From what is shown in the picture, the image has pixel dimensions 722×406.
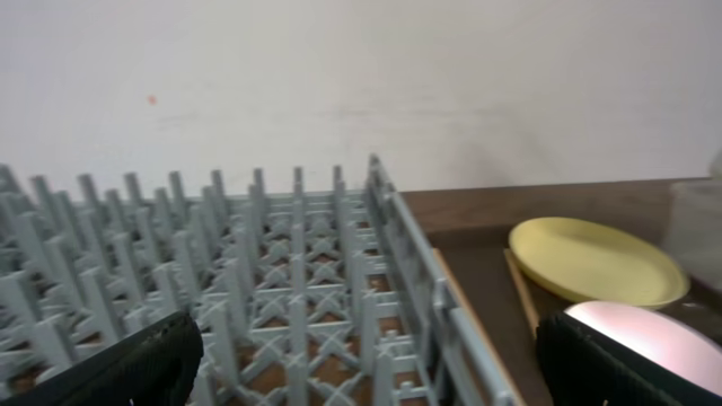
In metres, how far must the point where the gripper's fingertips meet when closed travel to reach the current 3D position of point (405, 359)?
0.230

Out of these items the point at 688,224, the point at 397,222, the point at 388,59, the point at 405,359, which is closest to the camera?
the point at 405,359

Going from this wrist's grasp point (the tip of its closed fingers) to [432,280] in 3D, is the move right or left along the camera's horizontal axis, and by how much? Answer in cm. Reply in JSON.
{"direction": "right", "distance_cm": 5.2}

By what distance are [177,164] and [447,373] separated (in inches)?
19.73

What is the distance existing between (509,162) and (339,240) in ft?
1.239

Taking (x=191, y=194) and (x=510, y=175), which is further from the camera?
(x=510, y=175)

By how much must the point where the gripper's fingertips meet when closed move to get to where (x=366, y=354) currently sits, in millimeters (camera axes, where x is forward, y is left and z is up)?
(192, -3, -85)

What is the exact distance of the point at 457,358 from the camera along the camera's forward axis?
24.0 centimetres

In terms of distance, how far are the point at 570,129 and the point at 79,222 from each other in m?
0.774

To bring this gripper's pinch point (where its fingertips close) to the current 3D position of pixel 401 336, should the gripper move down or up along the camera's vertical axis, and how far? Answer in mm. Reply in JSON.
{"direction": "down", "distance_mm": 85}

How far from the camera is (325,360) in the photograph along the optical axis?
12.45 inches

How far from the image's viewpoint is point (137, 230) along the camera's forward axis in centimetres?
46.6

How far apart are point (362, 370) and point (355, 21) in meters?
0.464

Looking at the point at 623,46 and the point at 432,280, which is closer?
the point at 432,280

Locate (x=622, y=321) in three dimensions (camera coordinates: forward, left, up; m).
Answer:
(0.317, -0.226, -0.104)

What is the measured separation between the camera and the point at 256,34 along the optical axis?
0.517m

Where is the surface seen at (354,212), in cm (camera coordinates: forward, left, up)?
(54.1, 1.4, -1.3)

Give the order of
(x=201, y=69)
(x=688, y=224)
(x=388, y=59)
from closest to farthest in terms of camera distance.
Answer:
(x=688, y=224), (x=201, y=69), (x=388, y=59)

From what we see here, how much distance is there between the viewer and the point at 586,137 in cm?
67.5

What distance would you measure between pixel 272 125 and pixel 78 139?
0.916ft

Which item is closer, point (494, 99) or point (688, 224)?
point (688, 224)

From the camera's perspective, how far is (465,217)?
0.573 meters

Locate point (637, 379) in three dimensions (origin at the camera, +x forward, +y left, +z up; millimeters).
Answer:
(62, -47, -30)

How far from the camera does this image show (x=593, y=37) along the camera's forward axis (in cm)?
60.1

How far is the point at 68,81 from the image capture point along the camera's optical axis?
19.63 inches

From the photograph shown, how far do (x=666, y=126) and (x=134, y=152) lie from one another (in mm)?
940

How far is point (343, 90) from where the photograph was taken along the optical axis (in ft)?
1.862
